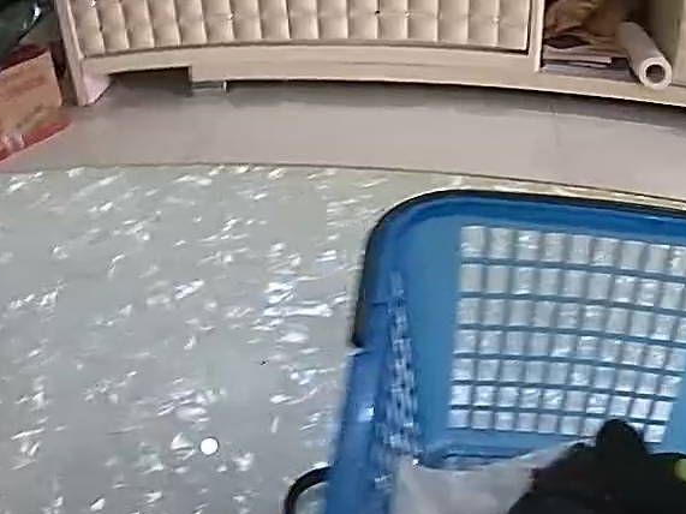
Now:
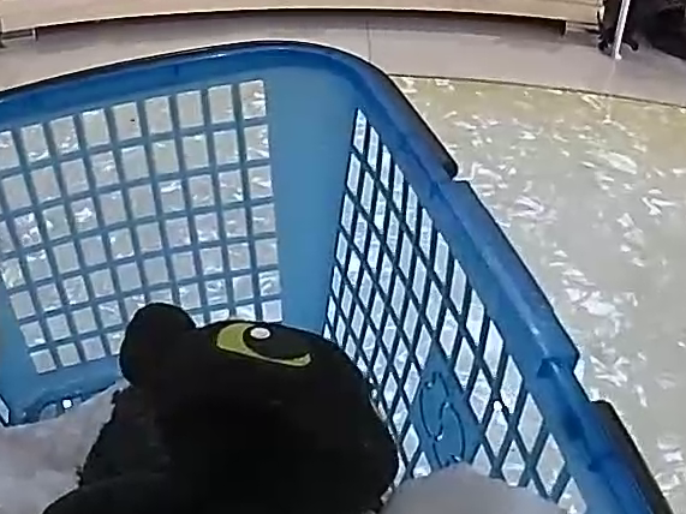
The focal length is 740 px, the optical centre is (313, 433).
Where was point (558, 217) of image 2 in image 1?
out of view
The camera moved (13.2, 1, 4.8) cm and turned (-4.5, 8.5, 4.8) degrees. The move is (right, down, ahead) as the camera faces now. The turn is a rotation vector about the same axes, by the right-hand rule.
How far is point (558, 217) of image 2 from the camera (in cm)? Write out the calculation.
Match in image 1: out of view, so can't triangulate
Depth by eye: about 37.4 cm
